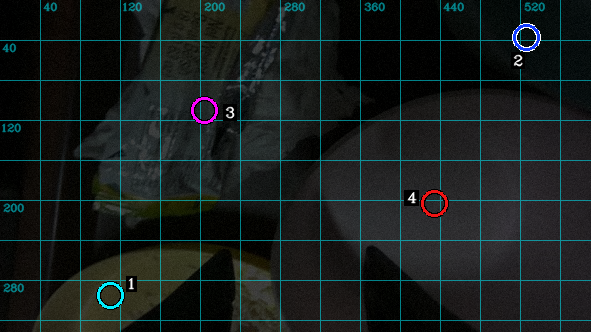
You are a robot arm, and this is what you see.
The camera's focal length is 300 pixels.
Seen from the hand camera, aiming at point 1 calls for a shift down.
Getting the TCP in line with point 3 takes 32 millimeters to the left and 44 millimeters up.
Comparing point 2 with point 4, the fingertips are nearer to point 4.
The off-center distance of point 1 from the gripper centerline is 102 millimeters to the left.
